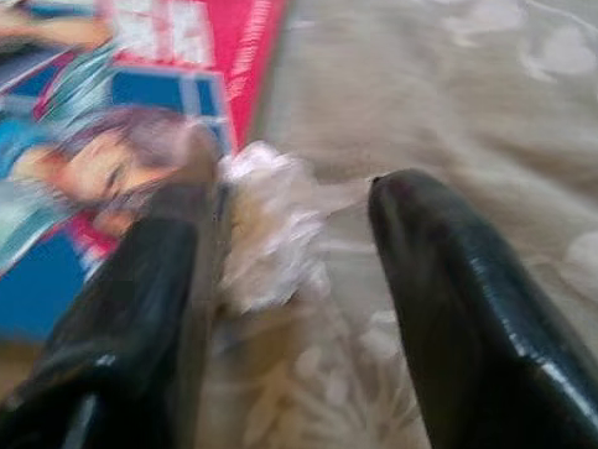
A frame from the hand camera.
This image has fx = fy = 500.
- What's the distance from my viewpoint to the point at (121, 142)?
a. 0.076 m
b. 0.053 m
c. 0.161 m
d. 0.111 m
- c
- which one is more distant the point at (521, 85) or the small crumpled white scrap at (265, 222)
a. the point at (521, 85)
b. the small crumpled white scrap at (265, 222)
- a
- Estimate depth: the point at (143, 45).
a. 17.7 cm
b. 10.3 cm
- a
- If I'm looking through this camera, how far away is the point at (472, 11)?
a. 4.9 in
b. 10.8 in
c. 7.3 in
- c
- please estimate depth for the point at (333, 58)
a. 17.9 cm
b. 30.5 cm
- a
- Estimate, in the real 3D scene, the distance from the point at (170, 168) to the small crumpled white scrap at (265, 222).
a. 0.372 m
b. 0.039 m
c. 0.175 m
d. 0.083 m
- b
